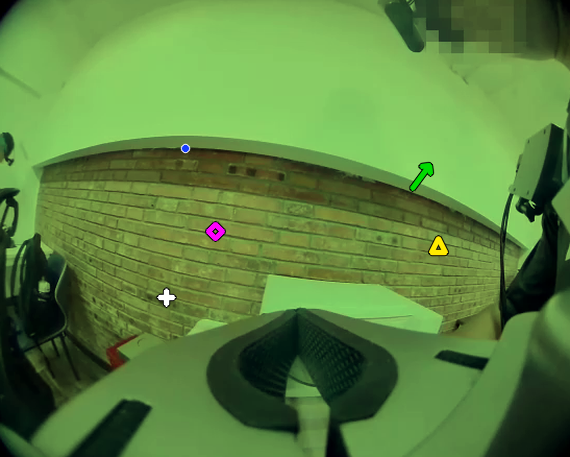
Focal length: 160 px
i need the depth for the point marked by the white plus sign 562 millimetres
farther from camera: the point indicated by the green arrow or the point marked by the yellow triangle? the point marked by the yellow triangle
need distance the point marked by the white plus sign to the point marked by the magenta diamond 378 millimetres
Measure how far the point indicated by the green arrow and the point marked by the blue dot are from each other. 1056 millimetres
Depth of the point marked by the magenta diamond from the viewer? 585 millimetres
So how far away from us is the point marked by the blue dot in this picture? 592 millimetres
